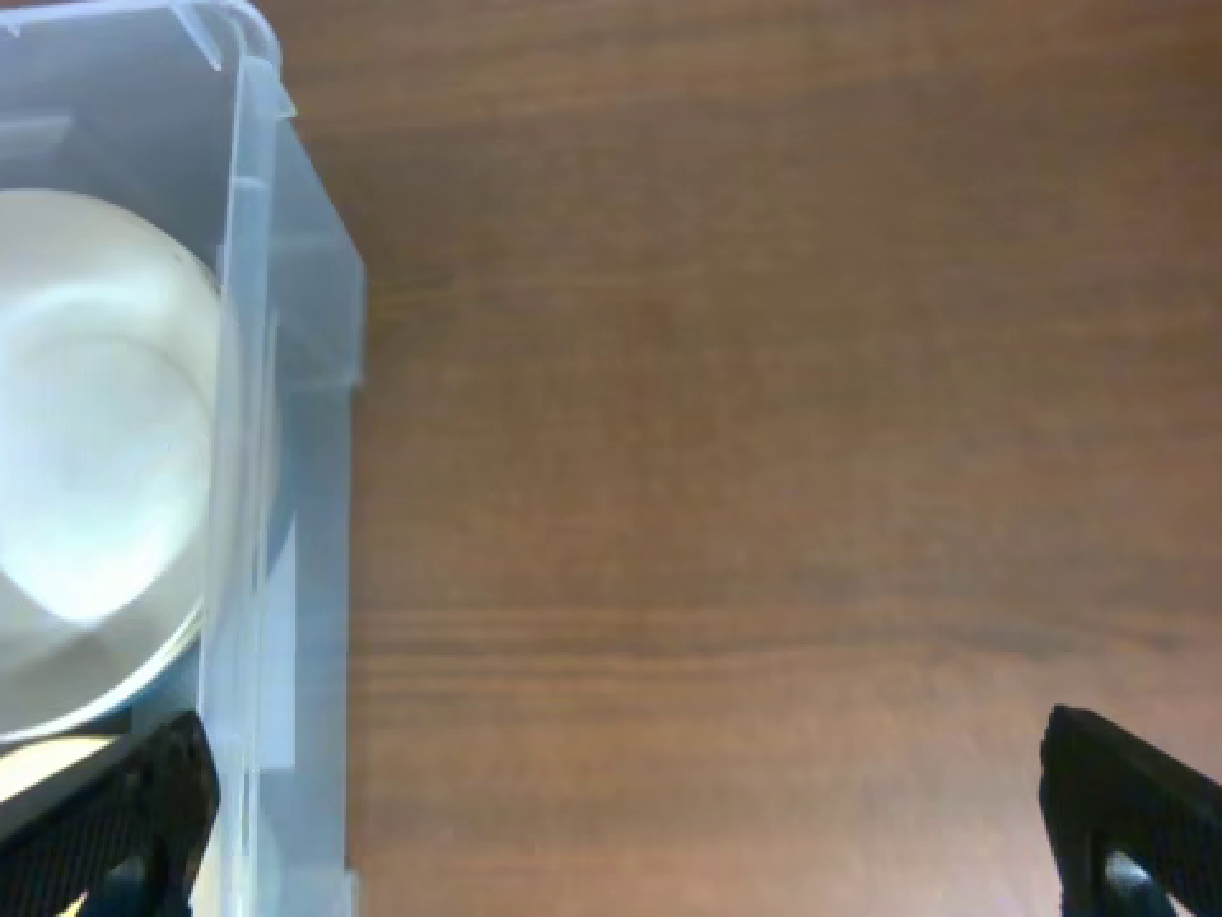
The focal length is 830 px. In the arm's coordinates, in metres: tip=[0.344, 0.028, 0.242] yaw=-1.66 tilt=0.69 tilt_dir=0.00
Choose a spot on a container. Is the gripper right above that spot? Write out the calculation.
Container: at (110, 100)
Spot straight below the gripper: (653, 702)
Offset right in the image ~ -0.198 m
Offset up in the image ~ 0.213 m
Image right, in the arm's axes = (cos(yaw), sin(yaw)) = (cos(-1.66), sin(-1.66)) = (-0.089, -0.996)
Image up, in the arm's axes = (-sin(yaw), cos(yaw)) = (0.996, -0.089)
Move = offset right * image right + offset up * image up = -0.198 * (-0.089, -0.996) + 0.213 * (0.996, -0.089) = (0.230, 0.178) m
Target = tip + move = (0.344, 0.028) + (0.230, 0.178) = (0.574, 0.206) m
Distance to move = sqrt(0.230**2 + 0.178**2) = 0.291 m
Lined up (within 0.02 m)? 0.291 >= 0.02, so no
